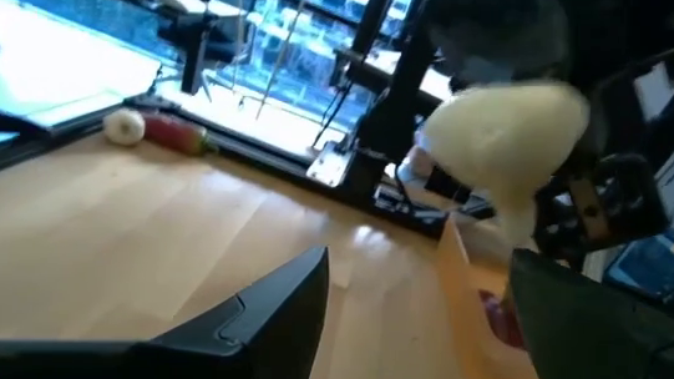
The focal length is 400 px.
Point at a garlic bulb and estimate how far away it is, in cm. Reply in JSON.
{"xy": [123, 122], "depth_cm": 51.9}
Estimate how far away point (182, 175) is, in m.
0.527
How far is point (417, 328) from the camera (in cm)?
44.8
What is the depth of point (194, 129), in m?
0.578
